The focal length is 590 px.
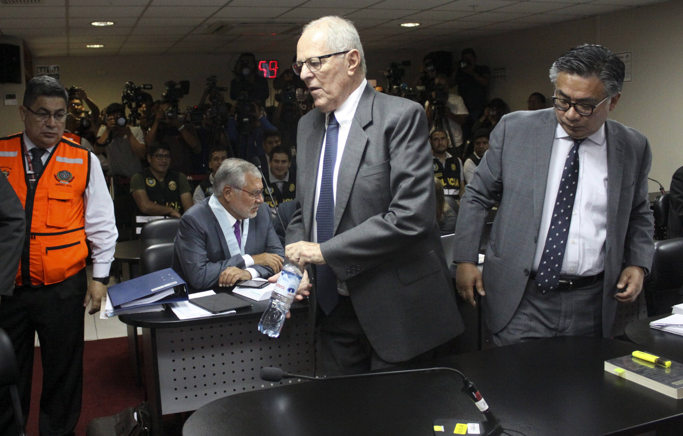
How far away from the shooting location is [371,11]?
603cm

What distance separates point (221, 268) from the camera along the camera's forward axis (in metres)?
2.59

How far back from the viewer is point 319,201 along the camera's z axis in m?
1.61

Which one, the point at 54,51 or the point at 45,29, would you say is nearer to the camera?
the point at 45,29

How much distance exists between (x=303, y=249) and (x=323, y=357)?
39 cm

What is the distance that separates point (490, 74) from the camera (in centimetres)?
853

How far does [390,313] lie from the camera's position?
5.02ft

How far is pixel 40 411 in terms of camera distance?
236cm

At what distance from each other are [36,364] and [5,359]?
6.77 feet

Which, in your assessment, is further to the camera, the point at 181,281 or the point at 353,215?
the point at 181,281

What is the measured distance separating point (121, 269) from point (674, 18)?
5.66m

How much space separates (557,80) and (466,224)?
19.6 inches

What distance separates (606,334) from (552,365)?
38cm

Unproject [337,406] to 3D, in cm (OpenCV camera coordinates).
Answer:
(-1, 41, 127)

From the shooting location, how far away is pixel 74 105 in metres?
6.59

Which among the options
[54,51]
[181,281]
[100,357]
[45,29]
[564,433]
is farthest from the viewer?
[54,51]

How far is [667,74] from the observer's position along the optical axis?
19.7 ft

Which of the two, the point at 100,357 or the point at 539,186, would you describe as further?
the point at 100,357

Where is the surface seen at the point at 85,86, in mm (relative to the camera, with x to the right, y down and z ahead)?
(-3810, -1950, 8727)

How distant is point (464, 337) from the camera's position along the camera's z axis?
9.55 ft

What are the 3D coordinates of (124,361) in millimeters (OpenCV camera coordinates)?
(-1315, 873, 3559)

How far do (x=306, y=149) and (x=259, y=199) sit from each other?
45.3 inches

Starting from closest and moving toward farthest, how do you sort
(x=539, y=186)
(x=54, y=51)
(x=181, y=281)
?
1. (x=539, y=186)
2. (x=181, y=281)
3. (x=54, y=51)
